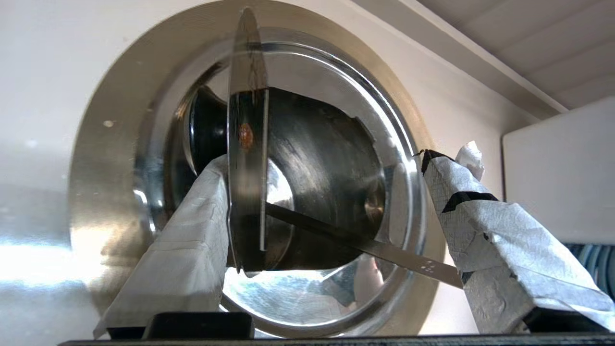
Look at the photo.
How far apart are point (18, 228) and point (409, 107) in real space, point to point? Roughly is fine.
=> About 30 centimeters.
When you look at this photo, can you tell me which of the two, point (584, 149) or point (63, 257), is positioned farther away from the camera that took it?
=> Point (584, 149).
What is the distance between the camera and point (409, 107)? Roughly is fine.
=> About 30 centimeters.
I'd like the distance from the camera to point (579, 24). Roughly is fine.
=> About 30 centimeters.
